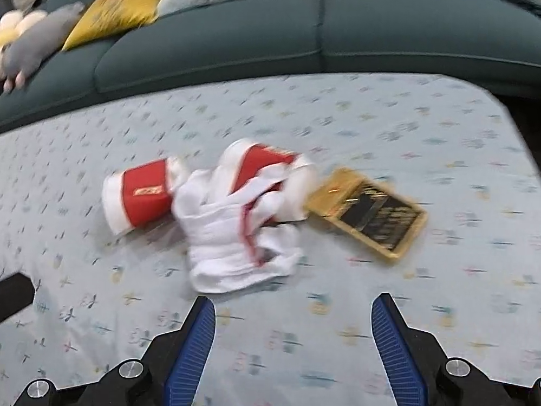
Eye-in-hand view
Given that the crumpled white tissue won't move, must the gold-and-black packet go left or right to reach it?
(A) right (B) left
B
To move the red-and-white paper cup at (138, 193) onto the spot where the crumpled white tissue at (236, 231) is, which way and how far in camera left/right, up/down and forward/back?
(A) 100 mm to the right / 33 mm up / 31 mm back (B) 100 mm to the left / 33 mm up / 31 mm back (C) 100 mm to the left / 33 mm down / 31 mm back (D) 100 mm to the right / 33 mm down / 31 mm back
D
